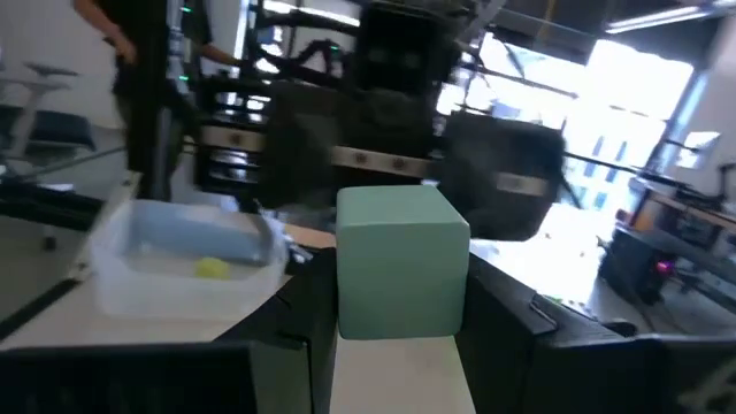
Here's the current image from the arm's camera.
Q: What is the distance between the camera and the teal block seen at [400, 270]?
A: ~0.1 m
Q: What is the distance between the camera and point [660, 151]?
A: ~3.7 m
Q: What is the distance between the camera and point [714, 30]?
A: ~3.6 m
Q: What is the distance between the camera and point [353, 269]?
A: ~0.1 m
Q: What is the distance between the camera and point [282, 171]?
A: ~0.2 m
